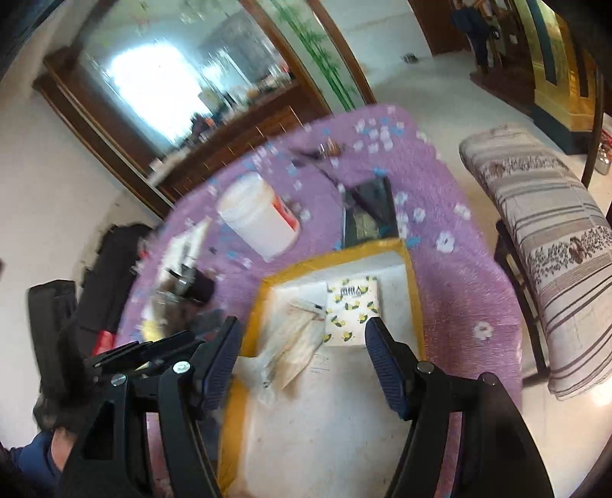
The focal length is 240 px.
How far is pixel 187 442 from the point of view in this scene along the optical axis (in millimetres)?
43

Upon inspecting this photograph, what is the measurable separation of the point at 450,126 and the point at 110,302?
275.3cm

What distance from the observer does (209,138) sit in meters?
1.105

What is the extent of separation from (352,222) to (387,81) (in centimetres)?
341.8

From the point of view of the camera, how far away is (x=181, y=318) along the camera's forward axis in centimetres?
33.4

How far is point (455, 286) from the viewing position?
0.194 meters

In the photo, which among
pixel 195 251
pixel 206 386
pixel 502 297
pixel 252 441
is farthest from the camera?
pixel 195 251

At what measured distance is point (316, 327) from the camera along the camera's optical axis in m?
0.248

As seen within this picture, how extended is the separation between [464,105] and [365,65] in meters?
2.460

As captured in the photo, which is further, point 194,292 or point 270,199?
point 194,292

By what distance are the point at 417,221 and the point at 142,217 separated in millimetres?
2094

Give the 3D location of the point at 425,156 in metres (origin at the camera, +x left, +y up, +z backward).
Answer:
(-0.198, 0.166, -0.319)

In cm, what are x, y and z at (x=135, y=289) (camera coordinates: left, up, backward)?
(56.6, -10.1, -64.4)

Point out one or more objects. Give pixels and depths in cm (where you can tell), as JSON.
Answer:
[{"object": "striped cushioned bench", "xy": [550, 237]}, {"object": "white plastic jar", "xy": [257, 214], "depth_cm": 30.9}, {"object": "cable", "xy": [368, 210]}]

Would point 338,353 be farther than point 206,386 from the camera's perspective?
Yes

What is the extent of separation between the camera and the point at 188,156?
1.201 metres

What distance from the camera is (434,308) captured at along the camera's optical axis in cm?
19.7

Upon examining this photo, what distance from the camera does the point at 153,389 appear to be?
0.065m
